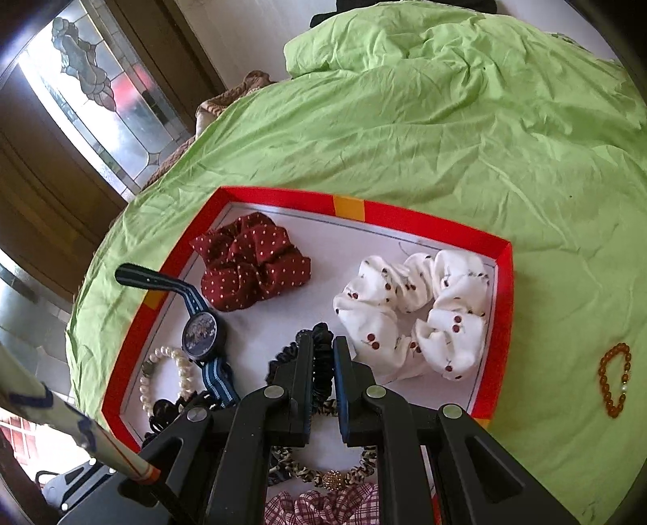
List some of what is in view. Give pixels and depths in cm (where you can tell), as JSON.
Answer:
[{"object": "white cherry-print scrunchie", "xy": [417, 311]}, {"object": "red-rimmed tray", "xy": [445, 228], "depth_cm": 15.3}, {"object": "orange bead bracelet", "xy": [615, 378]}, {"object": "stained-glass door", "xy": [93, 89]}, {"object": "black braided hair tie", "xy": [322, 364]}]

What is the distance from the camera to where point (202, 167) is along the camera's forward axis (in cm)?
33.8

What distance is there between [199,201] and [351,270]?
230 mm

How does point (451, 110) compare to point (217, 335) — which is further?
point (451, 110)

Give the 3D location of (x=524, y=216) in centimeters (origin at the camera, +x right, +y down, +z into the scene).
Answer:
(18.2, -5.5, 15.9)

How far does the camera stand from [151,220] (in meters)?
0.293

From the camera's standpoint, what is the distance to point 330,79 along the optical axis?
307 millimetres

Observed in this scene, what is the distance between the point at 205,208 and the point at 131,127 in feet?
2.530

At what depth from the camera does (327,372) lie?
4.60 inches

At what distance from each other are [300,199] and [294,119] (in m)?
0.185

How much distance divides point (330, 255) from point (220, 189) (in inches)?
5.43

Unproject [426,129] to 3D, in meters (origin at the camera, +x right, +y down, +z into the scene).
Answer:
(0.130, -0.181, 0.241)

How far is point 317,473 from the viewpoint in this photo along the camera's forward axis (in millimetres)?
111

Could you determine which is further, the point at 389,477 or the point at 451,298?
the point at 451,298

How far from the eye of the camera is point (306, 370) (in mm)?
88

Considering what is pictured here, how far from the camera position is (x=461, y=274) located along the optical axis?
4.37 inches

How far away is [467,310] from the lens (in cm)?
10.8

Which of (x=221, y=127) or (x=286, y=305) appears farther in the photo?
(x=221, y=127)
